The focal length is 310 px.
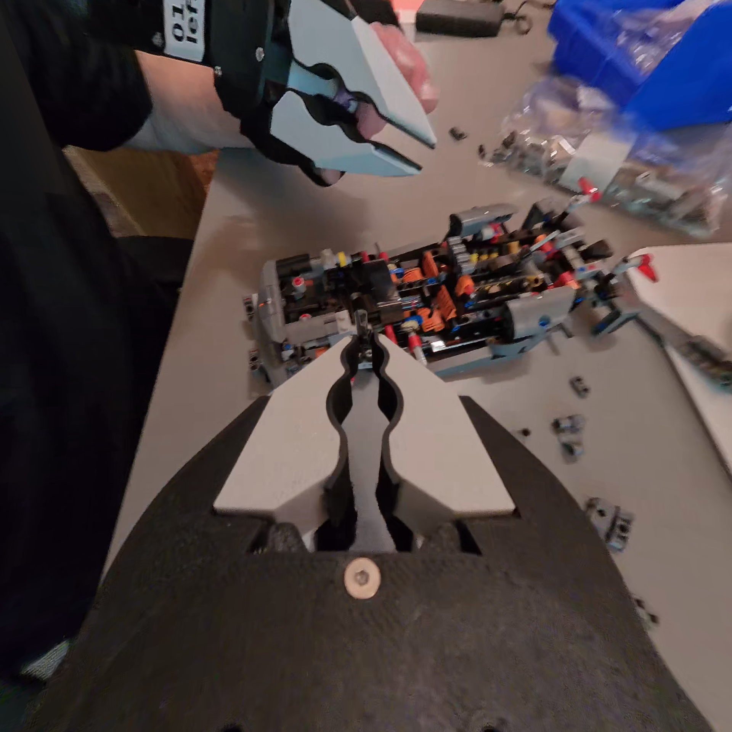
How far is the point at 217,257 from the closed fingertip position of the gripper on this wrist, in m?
0.21

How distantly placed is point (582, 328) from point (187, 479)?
27.7 cm

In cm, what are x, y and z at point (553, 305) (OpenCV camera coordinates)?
(12.0, -3.9, 19.6)

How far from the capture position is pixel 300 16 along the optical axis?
0.15 m

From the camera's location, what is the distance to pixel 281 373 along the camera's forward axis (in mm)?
196

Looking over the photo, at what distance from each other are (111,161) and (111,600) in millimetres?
698

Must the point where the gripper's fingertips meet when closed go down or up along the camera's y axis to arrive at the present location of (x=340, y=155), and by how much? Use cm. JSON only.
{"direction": "up", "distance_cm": 10.2}

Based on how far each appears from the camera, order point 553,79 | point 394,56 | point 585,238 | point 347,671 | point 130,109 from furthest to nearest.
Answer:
point 553,79 → point 130,109 → point 585,238 → point 394,56 → point 347,671

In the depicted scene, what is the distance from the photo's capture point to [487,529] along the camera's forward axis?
0.198ft

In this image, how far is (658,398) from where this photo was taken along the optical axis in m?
0.21

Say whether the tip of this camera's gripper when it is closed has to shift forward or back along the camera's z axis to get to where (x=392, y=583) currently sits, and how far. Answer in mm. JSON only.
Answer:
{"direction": "back", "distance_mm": 103}

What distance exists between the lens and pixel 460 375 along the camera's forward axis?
22.8 cm

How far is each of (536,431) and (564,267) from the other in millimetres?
137

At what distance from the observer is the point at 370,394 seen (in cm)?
22.4

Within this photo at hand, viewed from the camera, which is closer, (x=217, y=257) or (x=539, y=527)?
(x=539, y=527)

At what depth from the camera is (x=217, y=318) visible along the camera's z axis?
0.26 metres

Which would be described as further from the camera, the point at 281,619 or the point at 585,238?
the point at 585,238

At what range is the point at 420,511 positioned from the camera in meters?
0.07

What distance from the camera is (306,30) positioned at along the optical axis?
0.16 meters

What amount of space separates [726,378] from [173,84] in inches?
20.65

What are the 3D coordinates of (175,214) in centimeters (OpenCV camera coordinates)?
(-37.1, -29.4, 59.7)

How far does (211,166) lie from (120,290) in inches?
18.05

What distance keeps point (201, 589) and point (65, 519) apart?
261 millimetres

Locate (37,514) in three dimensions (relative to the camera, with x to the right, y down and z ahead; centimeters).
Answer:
(-21.7, 9.8, 20.3)

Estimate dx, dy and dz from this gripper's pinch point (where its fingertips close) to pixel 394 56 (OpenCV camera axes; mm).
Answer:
(15, -149, 11)

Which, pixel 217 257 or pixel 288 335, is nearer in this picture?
pixel 288 335

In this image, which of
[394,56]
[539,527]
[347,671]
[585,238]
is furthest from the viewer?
[585,238]
